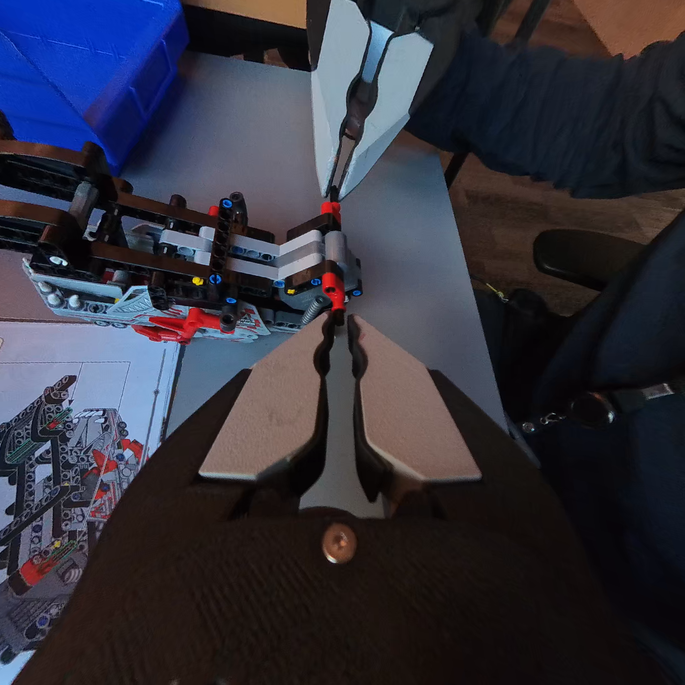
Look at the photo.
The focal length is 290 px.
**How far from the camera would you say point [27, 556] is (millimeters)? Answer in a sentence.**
From where the picture was taken, point [27, 556] is about 136 mm away.

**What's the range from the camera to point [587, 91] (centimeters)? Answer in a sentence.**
The distance between the lens and point [587, 91] is 25.7 cm.

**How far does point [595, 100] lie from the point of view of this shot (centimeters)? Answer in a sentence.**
The z-distance from the camera to point [595, 100] is 25.9 cm.

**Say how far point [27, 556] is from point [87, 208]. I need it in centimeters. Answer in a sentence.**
Point [87, 208] lies at a distance from point [27, 556] of about 16.4 cm.

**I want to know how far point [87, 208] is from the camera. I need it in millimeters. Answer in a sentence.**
Point [87, 208] appears at a camera distance of 122 mm.

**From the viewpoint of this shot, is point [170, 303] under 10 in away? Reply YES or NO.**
YES

